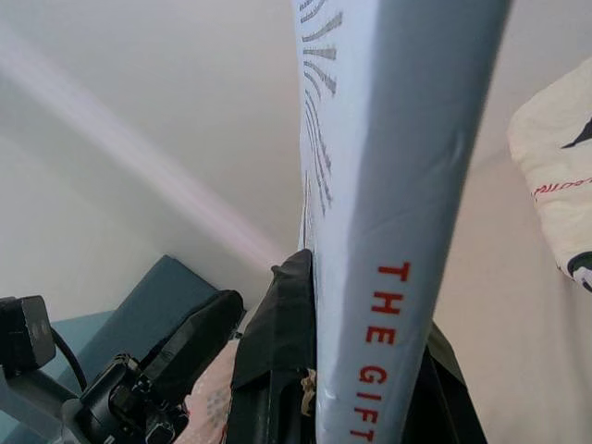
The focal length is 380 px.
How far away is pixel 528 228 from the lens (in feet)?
2.015

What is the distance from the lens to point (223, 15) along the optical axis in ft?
2.740

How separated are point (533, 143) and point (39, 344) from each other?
755 mm

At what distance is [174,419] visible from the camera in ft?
0.658

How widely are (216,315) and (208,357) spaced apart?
2.5cm

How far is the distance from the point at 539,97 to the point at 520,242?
296mm

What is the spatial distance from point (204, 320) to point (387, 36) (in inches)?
8.15

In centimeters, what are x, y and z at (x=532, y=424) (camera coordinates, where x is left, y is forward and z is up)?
(-26.2, 41.7, -23.1)

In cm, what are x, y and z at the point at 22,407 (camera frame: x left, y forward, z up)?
(14.7, 20.0, -10.2)

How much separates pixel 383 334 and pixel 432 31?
4.6cm

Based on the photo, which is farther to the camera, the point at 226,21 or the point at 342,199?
the point at 226,21

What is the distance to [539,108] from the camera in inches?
27.05

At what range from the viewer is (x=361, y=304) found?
62 millimetres

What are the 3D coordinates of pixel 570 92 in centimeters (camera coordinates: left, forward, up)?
(-47.1, 64.5, 21.5)

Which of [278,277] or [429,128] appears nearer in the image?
[429,128]

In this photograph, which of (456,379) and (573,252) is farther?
(573,252)

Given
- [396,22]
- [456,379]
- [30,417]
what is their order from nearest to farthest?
[396,22], [456,379], [30,417]

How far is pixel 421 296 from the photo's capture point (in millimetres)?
61

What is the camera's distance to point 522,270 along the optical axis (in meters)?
0.567

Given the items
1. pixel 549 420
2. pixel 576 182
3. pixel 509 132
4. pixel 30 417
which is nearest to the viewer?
pixel 30 417

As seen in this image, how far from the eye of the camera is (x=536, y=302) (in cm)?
51.0

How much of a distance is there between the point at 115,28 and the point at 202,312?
97.3 cm

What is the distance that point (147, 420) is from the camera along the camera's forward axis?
0.640ft
